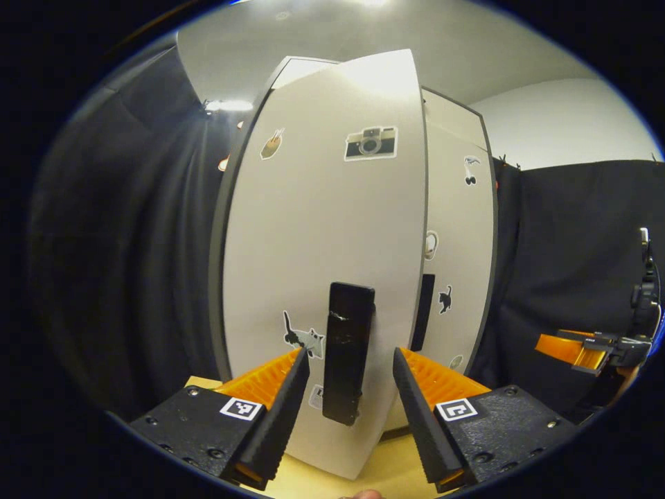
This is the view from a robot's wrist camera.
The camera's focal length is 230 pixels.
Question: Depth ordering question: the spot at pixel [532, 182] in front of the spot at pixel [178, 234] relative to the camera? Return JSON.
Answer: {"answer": false}

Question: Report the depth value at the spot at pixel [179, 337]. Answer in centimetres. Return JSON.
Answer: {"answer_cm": 65.6}

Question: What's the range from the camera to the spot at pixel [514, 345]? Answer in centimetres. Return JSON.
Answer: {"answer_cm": 83.2}

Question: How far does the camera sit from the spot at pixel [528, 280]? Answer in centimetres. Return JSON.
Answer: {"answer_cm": 87.4}

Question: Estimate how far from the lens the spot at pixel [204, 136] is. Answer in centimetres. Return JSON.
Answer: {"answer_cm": 75.6}

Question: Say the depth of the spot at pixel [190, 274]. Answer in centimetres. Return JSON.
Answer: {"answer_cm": 71.7}

